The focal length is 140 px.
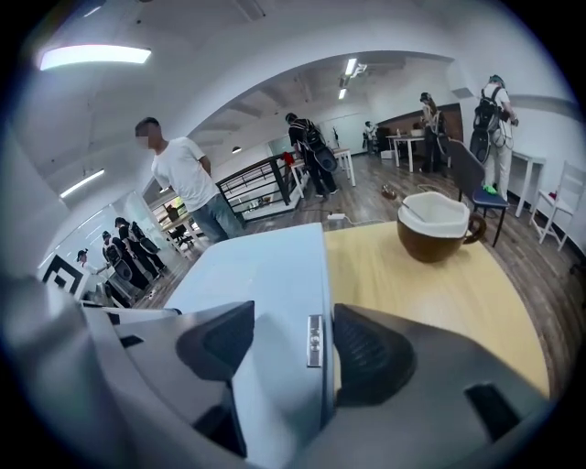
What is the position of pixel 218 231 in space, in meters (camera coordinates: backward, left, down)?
(-1.177, 0.708, -0.027)

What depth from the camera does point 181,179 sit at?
0.910 meters

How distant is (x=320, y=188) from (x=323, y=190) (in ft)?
0.321

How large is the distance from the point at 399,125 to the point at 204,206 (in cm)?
625.0

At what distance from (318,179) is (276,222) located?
1.097m

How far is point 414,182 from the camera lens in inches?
78.50

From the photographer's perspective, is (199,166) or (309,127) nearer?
(199,166)

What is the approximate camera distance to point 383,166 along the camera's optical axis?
334.6 centimetres

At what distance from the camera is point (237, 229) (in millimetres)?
1195

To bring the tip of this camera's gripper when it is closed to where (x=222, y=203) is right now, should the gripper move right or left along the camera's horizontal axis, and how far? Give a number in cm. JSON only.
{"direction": "left", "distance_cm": 62.2}

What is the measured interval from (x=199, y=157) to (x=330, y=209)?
178.8cm

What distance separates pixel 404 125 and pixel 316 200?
454.1cm

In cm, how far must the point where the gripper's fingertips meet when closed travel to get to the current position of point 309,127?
249.0

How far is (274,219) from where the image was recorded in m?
2.439

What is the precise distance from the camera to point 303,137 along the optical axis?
1.912 meters

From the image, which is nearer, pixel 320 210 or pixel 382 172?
pixel 320 210

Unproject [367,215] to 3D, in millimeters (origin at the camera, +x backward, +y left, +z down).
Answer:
(-1638, -923, -236)

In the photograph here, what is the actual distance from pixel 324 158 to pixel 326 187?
0.652m

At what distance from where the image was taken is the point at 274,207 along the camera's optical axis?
8.900ft

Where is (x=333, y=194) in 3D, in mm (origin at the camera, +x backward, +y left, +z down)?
(-2544, -738, -760)

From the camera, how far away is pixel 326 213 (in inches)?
78.22

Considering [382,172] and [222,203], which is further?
[382,172]

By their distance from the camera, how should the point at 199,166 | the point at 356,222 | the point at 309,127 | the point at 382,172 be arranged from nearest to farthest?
the point at 199,166 < the point at 356,222 < the point at 309,127 < the point at 382,172

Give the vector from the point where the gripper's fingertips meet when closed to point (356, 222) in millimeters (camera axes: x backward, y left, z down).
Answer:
(-1496, -756, -201)

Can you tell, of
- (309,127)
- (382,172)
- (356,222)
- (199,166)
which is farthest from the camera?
(382,172)

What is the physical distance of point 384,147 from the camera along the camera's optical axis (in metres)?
4.859
